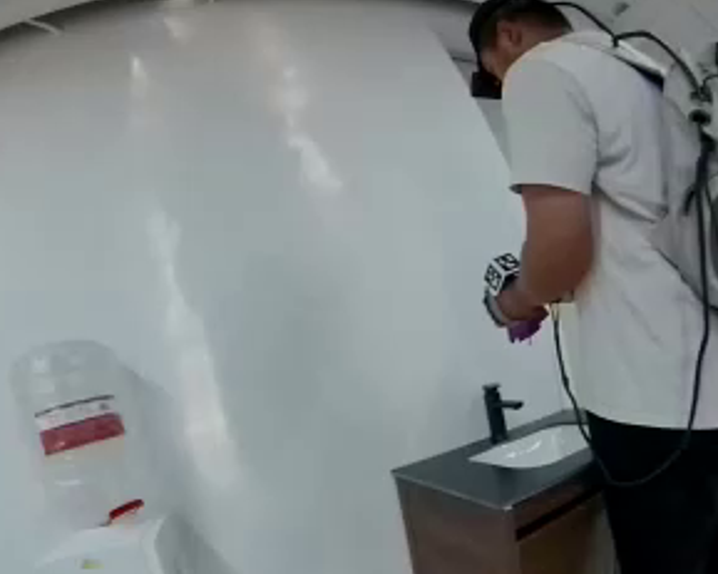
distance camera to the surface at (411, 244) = 121.6 cm
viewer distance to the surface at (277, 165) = 113.6 cm
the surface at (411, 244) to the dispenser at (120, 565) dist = 117.0 cm
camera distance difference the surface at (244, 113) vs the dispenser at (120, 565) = 63.2 cm
